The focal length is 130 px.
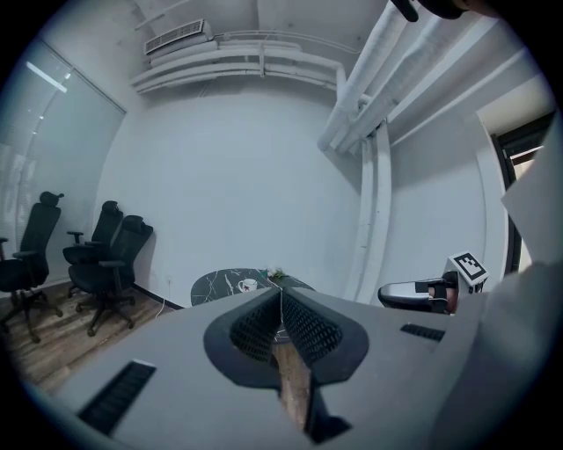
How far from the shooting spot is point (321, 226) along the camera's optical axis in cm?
125.5

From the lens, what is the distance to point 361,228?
0.923 m

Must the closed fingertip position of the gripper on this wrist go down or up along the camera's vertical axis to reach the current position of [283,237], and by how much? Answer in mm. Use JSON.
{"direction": "down", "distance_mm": 78}

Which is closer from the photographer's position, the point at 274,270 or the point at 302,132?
the point at 274,270

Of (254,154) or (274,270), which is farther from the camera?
(254,154)

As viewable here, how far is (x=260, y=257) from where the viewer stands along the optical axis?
1218mm

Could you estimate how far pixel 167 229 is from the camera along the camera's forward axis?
3.846 ft

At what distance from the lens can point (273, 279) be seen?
39.86 inches

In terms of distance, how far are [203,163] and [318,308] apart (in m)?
1.571

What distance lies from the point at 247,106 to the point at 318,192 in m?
1.324

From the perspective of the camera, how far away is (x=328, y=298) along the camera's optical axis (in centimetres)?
8.1

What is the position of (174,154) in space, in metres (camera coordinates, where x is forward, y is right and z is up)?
(1.194, -1.233, 0.806)

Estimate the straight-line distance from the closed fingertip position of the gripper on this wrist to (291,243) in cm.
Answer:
113.7

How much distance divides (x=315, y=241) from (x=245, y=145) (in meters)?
1.199

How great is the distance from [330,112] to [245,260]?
1.957 meters

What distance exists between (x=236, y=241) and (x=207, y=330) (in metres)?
1.235

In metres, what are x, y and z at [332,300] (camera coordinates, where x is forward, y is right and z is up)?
(0.077, 0.034, -0.050)

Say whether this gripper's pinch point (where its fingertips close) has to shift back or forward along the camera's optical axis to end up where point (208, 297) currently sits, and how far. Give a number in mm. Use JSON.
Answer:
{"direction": "forward", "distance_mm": 481}

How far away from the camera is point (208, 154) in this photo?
3.985 feet

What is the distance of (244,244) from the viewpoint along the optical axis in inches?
47.78

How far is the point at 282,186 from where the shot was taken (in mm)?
1245

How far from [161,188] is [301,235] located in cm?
162.1

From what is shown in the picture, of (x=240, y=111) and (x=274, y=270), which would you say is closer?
(x=274, y=270)

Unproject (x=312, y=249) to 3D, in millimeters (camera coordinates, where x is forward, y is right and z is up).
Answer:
(1244, 302, -245)

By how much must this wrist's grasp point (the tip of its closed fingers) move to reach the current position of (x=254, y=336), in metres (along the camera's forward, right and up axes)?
(-0.044, -0.024, -0.015)
